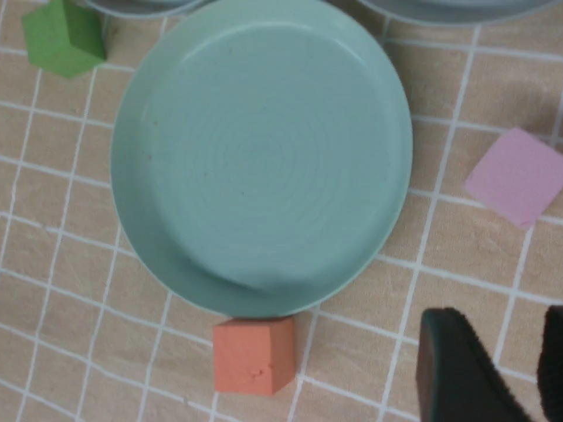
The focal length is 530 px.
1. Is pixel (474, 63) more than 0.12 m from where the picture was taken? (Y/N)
Y
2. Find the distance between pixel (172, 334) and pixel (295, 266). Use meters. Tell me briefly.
Roughly 0.095 m.
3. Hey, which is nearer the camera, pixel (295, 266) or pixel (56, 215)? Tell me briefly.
Closer: pixel (295, 266)
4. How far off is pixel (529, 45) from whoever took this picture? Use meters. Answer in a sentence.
The depth is 0.269 m.
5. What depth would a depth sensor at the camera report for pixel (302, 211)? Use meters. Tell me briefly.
Approximately 0.307 m.
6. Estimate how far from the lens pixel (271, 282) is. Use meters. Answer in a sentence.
It's 0.309 m away.
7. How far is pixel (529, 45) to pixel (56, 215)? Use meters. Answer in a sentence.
They're about 0.315 m apart.
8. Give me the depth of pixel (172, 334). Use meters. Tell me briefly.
Estimated at 0.336 m.
